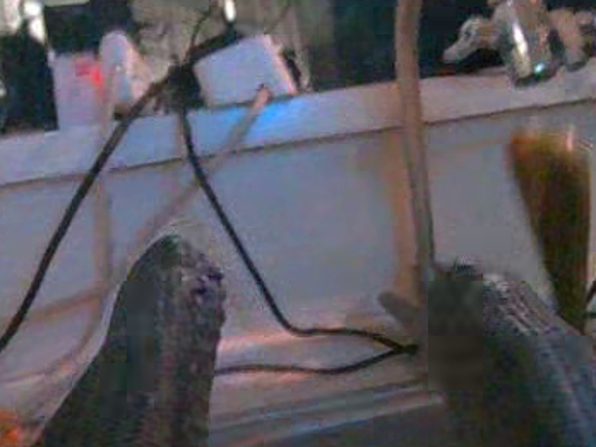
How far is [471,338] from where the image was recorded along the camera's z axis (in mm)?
86

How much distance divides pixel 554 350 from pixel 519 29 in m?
0.301

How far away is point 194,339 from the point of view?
8.4 cm

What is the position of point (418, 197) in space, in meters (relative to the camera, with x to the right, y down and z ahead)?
(0.090, -0.018, 0.526)

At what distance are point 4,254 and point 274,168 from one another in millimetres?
218

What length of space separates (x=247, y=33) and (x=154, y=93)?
0.284 feet

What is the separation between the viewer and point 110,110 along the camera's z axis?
539 millimetres

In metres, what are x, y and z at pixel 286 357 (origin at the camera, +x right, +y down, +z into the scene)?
(-0.010, 0.111, 0.560)

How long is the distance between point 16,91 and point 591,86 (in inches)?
18.60

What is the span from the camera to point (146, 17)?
580 millimetres

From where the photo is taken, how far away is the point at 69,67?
0.563 meters

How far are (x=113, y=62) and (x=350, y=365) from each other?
30.6cm

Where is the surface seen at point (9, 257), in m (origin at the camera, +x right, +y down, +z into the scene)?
(-0.220, 0.027, 0.512)

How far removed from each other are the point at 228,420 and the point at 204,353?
1.434 ft

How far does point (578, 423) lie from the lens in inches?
2.59

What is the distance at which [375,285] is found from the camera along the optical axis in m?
0.574

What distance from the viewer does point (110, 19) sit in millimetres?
560

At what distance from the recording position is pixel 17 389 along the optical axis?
528 millimetres
